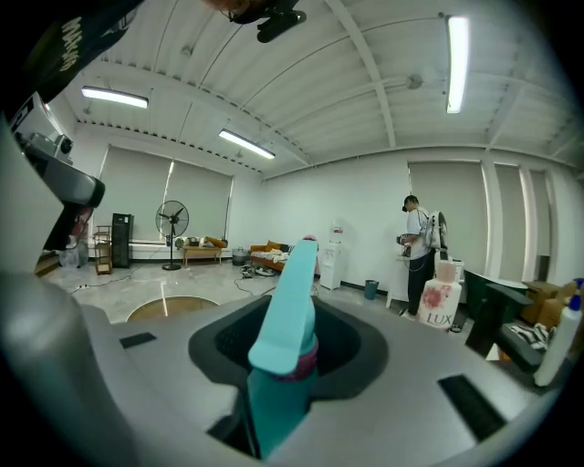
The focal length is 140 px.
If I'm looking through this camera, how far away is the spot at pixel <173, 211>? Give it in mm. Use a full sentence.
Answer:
From the lens, the spot at pixel <173, 211> is about 2234mm away.
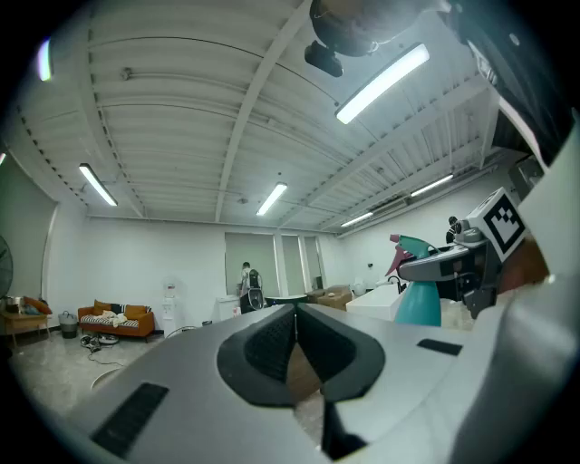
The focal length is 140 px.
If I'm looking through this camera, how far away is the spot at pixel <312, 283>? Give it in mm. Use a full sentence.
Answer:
From the lens, the spot at pixel <312, 283> is about 4548mm away.
